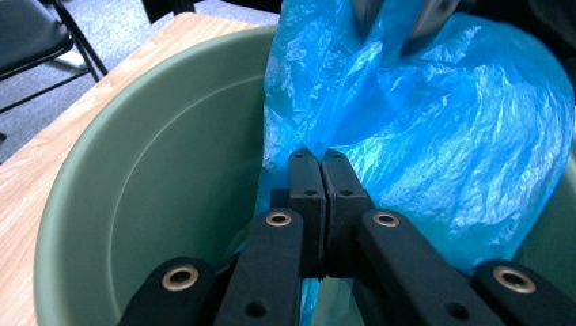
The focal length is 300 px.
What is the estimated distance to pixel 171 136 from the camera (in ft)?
0.585

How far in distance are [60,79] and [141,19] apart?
0.600 meters

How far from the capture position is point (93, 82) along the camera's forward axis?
1.404 m

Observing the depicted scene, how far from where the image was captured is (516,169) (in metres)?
0.105

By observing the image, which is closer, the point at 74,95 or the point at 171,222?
the point at 171,222

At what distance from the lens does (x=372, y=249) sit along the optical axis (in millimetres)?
66

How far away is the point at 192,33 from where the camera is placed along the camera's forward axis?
21.40 inches

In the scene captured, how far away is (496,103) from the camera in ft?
0.384

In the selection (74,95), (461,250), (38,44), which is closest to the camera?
(461,250)

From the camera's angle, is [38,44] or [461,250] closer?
[461,250]

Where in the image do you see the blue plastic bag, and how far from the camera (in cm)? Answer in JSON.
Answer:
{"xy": [434, 148], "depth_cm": 11.4}

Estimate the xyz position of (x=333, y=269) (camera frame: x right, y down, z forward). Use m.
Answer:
(0.013, 0.030, 0.083)

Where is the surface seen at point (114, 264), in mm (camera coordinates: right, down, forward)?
(-79, 46, 134)

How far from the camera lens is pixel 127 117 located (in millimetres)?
150

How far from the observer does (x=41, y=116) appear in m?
1.283

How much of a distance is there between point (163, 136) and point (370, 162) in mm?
121

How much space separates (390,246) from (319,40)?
114mm

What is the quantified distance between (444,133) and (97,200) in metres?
0.151
